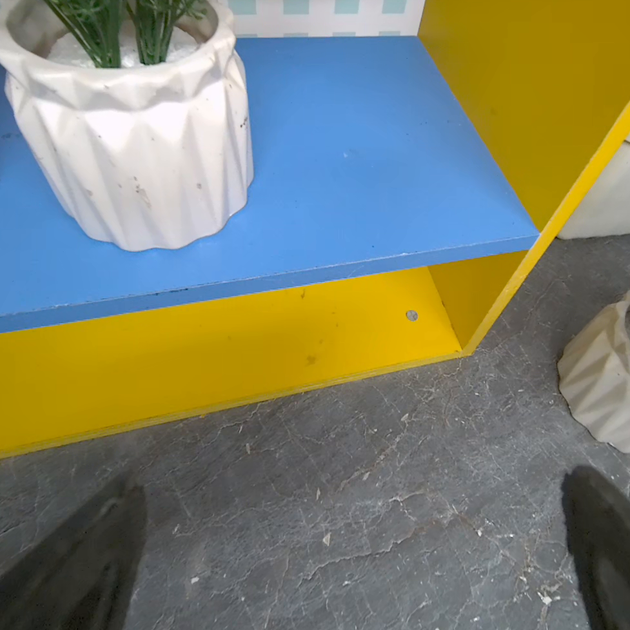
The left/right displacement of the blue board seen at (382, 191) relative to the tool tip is 1.7 cm right.
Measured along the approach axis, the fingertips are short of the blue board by 16.6 cm.
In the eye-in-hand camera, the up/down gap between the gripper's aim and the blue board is 0.8 cm up.
